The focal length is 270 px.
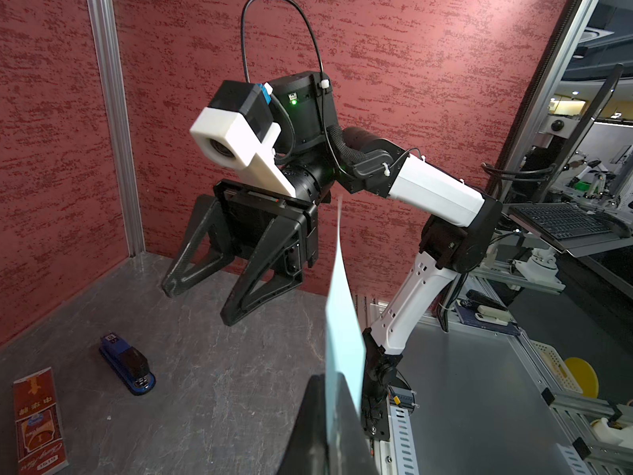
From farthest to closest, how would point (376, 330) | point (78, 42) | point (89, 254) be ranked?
1. point (89, 254)
2. point (78, 42)
3. point (376, 330)

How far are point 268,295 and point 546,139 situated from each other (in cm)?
74.9

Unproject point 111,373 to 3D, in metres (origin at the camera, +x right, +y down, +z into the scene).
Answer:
(-0.413, 0.257, 0.559)

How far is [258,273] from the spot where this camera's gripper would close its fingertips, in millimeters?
118

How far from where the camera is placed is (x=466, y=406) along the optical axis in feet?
2.013

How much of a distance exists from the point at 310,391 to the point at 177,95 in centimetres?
82.5

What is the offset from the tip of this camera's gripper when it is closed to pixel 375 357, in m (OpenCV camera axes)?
(0.112, 0.168, 0.420)

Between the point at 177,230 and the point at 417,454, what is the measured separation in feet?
2.789

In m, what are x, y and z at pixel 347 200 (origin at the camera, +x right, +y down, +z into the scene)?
(0.090, -0.099, 0.766)

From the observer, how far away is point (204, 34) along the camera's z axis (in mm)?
646

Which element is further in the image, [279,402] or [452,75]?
[452,75]

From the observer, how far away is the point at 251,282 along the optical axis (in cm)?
19.6

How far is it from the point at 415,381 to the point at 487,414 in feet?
0.547

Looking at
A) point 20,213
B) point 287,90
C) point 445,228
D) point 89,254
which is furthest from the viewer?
point 89,254

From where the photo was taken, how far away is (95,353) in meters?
0.587

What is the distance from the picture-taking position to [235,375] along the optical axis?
1.958ft

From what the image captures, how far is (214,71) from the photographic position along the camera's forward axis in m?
0.676

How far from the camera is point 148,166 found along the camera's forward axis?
806mm

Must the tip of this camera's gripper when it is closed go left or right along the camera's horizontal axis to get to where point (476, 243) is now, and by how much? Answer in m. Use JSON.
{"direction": "right", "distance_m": 0.247}

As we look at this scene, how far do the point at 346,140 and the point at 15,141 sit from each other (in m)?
0.664

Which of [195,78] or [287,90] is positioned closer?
[287,90]

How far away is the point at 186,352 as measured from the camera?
24.53 inches

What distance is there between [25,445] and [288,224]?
1.861 feet

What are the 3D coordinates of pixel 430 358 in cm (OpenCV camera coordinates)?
(31.2, 30.7, 71.5)

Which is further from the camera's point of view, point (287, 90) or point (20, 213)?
point (20, 213)

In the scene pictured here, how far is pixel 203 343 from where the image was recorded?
0.649 meters

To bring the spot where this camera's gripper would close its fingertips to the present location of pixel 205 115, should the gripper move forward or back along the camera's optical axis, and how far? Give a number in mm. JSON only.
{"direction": "forward", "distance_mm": 79}
